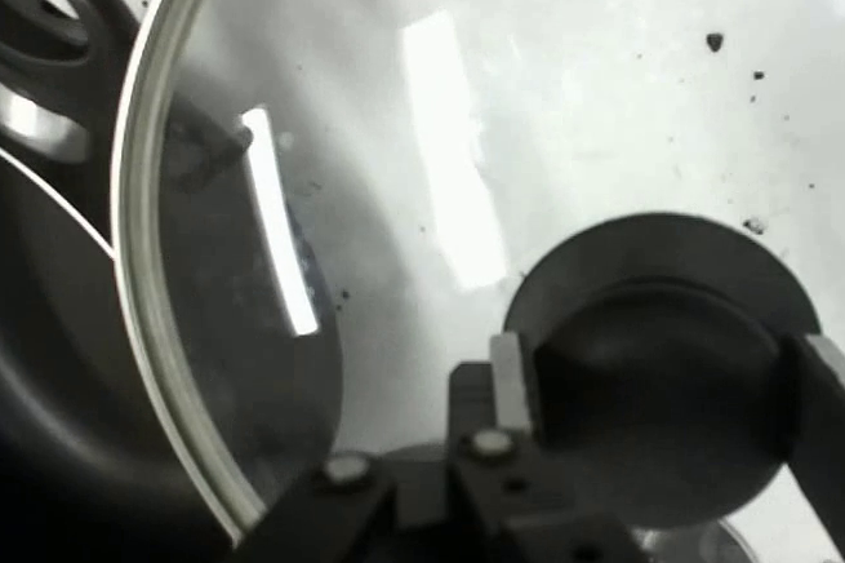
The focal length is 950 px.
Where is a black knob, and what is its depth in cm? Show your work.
Position in the image: (667, 326)
Endpoints: (629, 216), (718, 517)
Span in the image = √((718 − 629)² + (517 − 216)²) = 314 px
Actual span ≈ 5.5 cm
Distance from the camera = focal length × actual span / span in the image = 950 × 5.5 / 314 = 16.6 cm
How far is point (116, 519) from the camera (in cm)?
44.9
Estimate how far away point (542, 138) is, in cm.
31.4
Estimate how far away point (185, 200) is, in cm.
23.9
